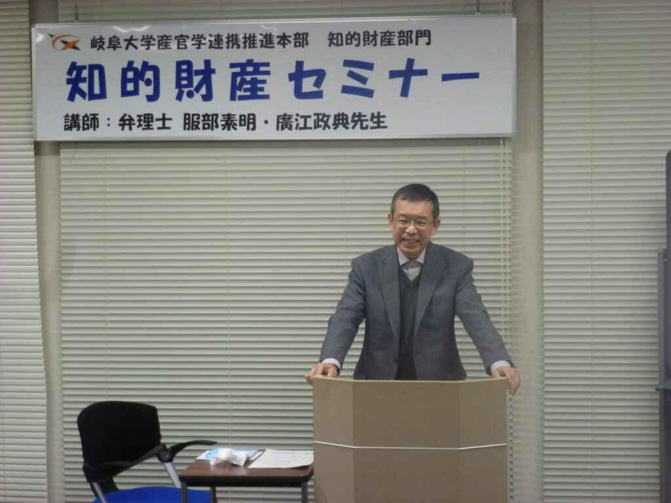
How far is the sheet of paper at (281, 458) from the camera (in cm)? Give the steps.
Edge pixels: (253, 461), (313, 461)
True span ≈ 20.4 cm
Span in pixels = 313 − 253 = 60 px
Focal length ≈ 1470 px
Depth = focal length × true span ÷ span in pixels = 1470 × 20.4 ÷ 60 = 499.8 cm
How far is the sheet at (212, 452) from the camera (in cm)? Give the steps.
Edge pixels: (201, 453), (260, 453)
True span ≈ 20.5 cm
Span in pixels = 260 − 201 = 59 px
Depth = focal length × true span ÷ span in pixels = 1470 × 20.5 ÷ 59 = 510.8 cm
